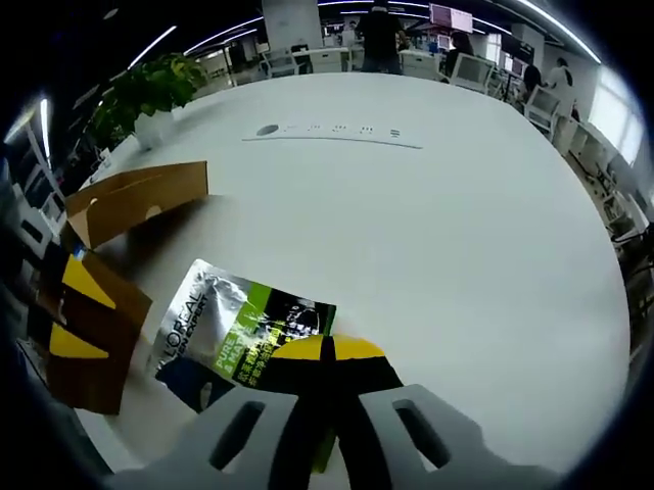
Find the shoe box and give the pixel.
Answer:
[112,265]

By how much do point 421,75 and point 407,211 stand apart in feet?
9.05

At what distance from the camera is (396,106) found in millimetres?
359

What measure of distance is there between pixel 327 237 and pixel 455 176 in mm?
172

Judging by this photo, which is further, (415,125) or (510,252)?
(415,125)

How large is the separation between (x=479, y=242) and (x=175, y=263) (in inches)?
11.67

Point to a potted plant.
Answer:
(153,97)

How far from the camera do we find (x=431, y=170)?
0.22m

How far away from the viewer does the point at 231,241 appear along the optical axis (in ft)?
0.62

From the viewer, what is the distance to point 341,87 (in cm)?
48.0

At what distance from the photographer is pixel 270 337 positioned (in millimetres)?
131

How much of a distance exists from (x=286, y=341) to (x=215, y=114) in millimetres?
643

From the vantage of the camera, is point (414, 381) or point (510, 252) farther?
point (510, 252)

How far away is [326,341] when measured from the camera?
0.309ft

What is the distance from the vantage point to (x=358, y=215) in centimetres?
19.1

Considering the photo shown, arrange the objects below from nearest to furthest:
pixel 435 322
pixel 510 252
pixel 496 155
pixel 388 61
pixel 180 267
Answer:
pixel 435 322
pixel 510 252
pixel 180 267
pixel 496 155
pixel 388 61

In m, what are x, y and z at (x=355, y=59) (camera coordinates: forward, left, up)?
(2.005, -0.349, 2.324)

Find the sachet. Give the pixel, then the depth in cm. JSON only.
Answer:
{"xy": [240, 332], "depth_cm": 13.4}

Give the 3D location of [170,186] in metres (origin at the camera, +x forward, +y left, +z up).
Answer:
(0.160, 0.150, 0.053)

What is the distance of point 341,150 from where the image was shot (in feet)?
0.86

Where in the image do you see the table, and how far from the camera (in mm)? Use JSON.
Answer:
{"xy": [460, 225], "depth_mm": 173}
